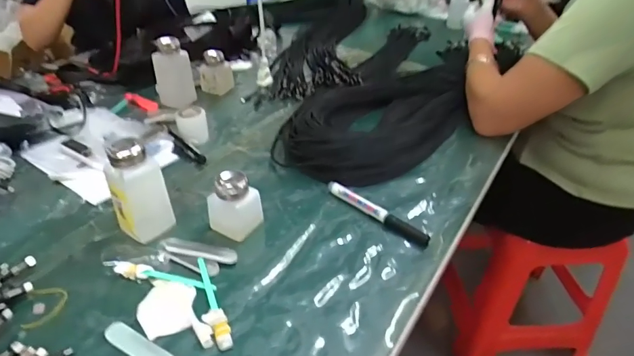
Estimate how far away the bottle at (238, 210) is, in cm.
52.5
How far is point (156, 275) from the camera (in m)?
0.47
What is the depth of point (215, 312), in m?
0.44
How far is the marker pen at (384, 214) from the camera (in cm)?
56.6
